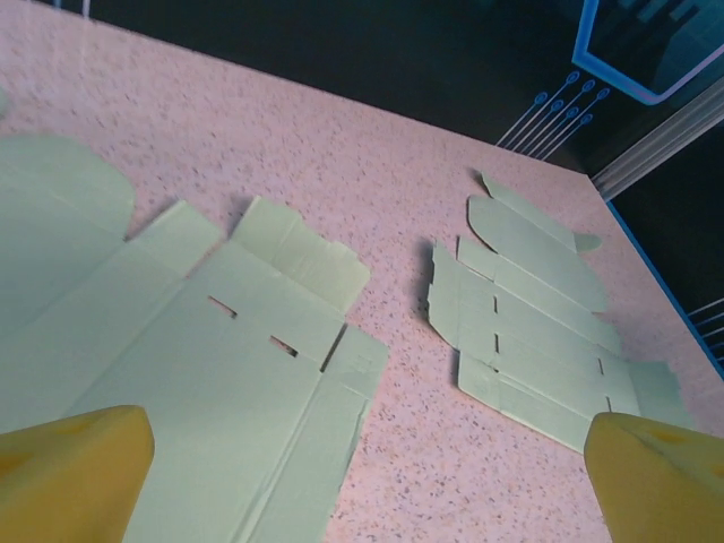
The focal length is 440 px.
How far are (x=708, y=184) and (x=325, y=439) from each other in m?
0.718

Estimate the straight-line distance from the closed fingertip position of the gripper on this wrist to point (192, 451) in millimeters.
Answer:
166

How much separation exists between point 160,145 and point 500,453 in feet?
1.104

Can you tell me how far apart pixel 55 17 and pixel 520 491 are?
496 mm

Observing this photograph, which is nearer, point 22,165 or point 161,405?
point 161,405

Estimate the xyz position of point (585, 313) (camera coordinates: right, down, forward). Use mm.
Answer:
(255, 49, 500)

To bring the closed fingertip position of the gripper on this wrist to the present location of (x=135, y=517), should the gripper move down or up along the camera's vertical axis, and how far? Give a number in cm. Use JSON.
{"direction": "down", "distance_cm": 7.7}

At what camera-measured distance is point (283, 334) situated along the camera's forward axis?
28.5 centimetres

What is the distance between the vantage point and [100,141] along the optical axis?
29.3 centimetres

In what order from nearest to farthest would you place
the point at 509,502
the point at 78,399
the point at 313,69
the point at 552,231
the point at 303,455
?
1. the point at 78,399
2. the point at 303,455
3. the point at 509,502
4. the point at 313,69
5. the point at 552,231

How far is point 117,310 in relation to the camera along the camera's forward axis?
240mm

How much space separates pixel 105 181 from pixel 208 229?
0.067 metres

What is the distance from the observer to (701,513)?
62 mm

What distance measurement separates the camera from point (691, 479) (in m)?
0.064

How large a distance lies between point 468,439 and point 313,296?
0.498 feet

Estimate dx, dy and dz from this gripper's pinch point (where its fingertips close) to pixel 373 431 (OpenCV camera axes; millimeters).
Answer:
(6, 68, 188)

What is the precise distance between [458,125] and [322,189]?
0.900ft

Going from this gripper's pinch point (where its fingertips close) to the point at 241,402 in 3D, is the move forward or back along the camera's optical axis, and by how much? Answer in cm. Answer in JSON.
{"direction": "forward", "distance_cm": 15.5}

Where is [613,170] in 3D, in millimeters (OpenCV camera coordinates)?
(431, -172, 747)

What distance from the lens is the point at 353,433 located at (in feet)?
0.896

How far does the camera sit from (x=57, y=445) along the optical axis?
0.072m

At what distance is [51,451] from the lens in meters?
0.070

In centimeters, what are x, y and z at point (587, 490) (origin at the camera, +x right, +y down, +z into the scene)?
(18.1, 17.6, 35.0)

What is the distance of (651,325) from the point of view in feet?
1.877

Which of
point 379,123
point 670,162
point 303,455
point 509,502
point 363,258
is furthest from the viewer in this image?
point 670,162

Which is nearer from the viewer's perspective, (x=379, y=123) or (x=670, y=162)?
(x=379, y=123)

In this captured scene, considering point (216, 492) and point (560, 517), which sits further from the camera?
point (560, 517)
